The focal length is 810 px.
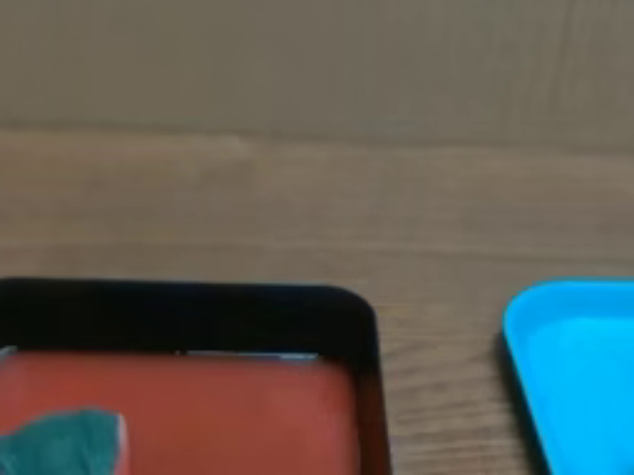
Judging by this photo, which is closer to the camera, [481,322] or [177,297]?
[177,297]

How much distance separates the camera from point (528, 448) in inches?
13.36

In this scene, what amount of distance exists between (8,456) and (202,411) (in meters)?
0.09

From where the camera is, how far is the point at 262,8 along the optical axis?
58.0cm

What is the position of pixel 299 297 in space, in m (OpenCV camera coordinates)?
(-0.008, 0.027, 0.359)

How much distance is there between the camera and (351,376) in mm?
366

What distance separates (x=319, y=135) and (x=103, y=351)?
299 mm

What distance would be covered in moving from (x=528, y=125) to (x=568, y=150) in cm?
3.6

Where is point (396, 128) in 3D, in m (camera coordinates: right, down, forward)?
(0.061, -0.084, 0.621)

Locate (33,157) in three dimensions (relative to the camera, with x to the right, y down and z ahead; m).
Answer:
(-0.202, -0.057, 0.578)

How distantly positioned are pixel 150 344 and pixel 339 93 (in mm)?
298

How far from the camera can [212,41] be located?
23.31 inches

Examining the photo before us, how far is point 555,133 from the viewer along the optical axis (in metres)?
0.62

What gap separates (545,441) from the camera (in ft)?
1.06

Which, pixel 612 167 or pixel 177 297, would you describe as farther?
pixel 612 167

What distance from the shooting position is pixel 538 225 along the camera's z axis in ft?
1.68

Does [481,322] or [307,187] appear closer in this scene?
[481,322]

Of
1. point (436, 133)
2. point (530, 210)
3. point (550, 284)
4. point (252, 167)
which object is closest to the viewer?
point (550, 284)

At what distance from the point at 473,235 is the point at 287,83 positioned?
0.20 metres

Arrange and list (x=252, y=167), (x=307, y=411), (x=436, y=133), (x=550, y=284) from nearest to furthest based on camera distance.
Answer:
(x=307, y=411) < (x=550, y=284) < (x=252, y=167) < (x=436, y=133)

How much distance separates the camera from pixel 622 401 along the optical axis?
1.187ft

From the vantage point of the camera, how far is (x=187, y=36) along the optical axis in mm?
592

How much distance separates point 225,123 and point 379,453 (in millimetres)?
373
